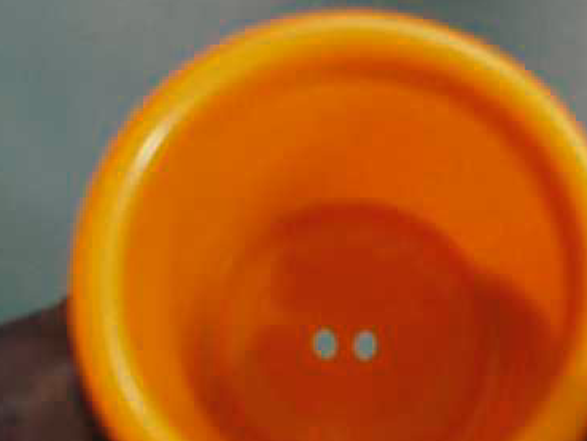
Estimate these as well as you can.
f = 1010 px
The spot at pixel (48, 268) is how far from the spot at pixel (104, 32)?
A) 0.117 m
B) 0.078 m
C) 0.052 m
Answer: B
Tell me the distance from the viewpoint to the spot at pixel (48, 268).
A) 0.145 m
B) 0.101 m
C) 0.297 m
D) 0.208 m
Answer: C
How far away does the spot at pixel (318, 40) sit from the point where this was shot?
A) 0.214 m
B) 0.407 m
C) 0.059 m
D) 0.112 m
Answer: D
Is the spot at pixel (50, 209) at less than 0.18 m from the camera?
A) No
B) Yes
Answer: A
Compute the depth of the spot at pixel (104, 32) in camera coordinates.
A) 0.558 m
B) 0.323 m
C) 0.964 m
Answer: B
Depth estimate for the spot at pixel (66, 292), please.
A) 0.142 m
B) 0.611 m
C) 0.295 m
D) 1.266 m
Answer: C
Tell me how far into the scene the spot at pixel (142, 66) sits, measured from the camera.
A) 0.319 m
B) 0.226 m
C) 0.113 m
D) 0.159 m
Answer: A
